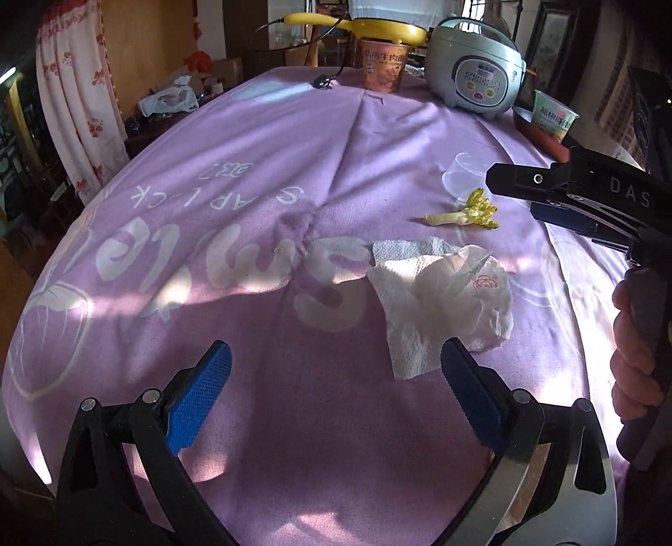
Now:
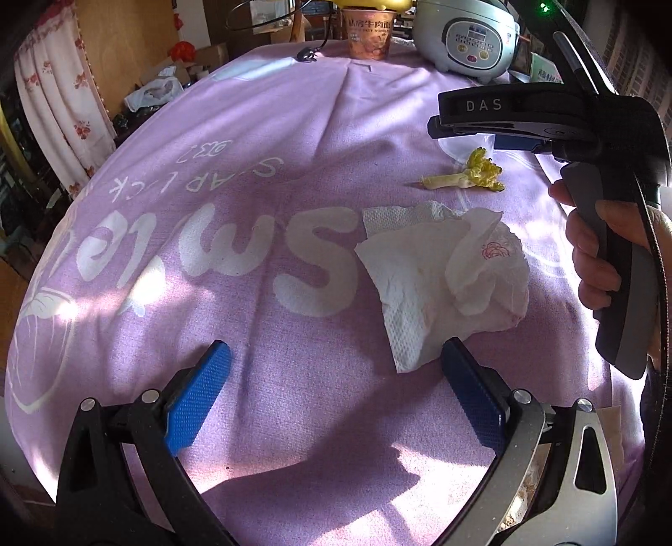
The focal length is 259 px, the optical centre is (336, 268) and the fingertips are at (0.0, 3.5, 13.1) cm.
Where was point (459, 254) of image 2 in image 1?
[454, 284]
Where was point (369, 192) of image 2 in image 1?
[379, 226]
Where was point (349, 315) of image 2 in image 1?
[358, 331]
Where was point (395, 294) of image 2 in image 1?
[397, 315]
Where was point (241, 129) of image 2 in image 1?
[261, 153]
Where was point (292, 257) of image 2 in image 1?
[311, 279]
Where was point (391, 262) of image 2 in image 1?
[396, 287]
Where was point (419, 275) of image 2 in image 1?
[418, 300]
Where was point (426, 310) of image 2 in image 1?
[422, 329]
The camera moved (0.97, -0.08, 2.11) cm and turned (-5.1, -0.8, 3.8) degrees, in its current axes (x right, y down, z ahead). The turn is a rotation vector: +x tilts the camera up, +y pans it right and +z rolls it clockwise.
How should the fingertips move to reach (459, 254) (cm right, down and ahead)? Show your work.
In image 1: (454, 284)
Lens distortion: small
Corrected for the turn = (454, 284) rotated by (5.1, 0.8, -3.8) degrees = (458, 253)
Shift in x = 458 − 459 = -1 px, too small to triangulate
Depth ≈ 11.3 cm
Right of the camera ≈ 5.8 cm
Down from the camera ≈ -0.7 cm
From the fingertips = (right, down, depth) − fingertips = (5.8, -0.7, 11.3) − (0.0, 3.5, 13.1) = (5.8, -4.2, -1.8) cm
Would closing now pinch that exact spot? no
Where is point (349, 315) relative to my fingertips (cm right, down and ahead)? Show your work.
In image 1: (358, 331)
Lens distortion: small
Corrected for the turn = (358, 331) rotated by (5.1, 0.8, -3.8) degrees = (365, 305)
Shift in x = 365 − 349 = 16 px
Pixels from centre = 365 − 336 = 29 px
Depth = (focal length × move right − pixels from centre × move ahead) ÷ shift = (259 × 0.97 − 29 × 2.11) ÷ 16 = (251.23 − 61.19) ÷ 16 = 190.04 ÷ 16 = 11.9 cm
Right of the camera = (x − centre x) × depth ÷ focal length = (349 − 336) × 11.9 ÷ 259 = 0.6 cm
Down from the camera = (y − centre y) × depth ÷ focal length = (315 − 268) × 11.9 ÷ 259 = 2.2 cm
From the fingertips = (right, down, depth) − fingertips = (0.6, 2.2, 11.9) − (0.0, 3.5, 13.1) = (0.6, -1.3, -1.2) cm
Would closing now pinch that exact spot? maybe
